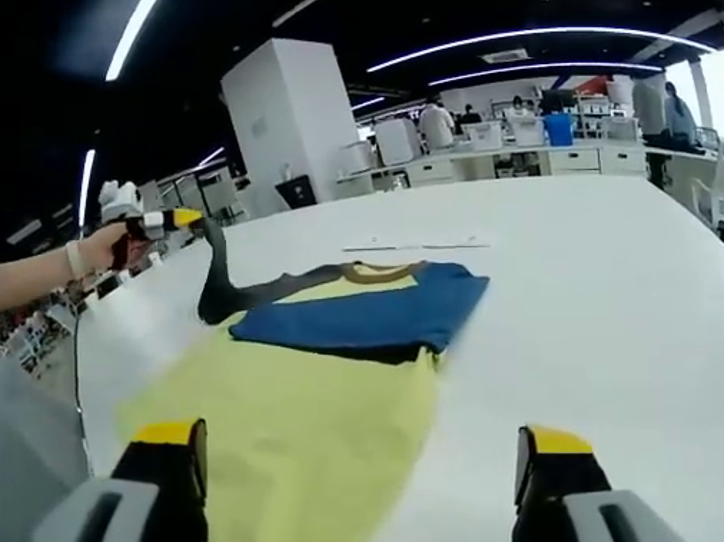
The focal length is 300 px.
**Please tell me the depth of the thin line marking at (377, 249) as seen from the camera. Report lengths in cm. No need to be exact.**
Around 56 cm.

**Where along the depth axis is the dark sleeve at (221, 278), counting from the camera (cm)? No need to be exact.**
Around 47 cm.

**The pale yellow template at (296, 456) and the spot at (567, 149): how much farther off is the second one (cm)? No need to be exact.**
Around 145 cm.

**How far from the camera would you say the blue garment at (364, 309) is (cm)? No need to be exact.**
Around 35 cm.

**Could you work out the distance between the blue garment at (364, 309) and the pale yellow template at (296, 456) (cm)? No need to be exact.**
Around 20 cm.

**distance from camera to the spot at (106, 352) (cm)? No need to be exact.**
Around 46 cm.

**Distance of the spot at (475, 103) from the lens (cm)? No need to be exact.**
Around 559 cm.

**Identify the one closer to the camera: the spot at (308, 421) or the spot at (304, 484).**
The spot at (304, 484).

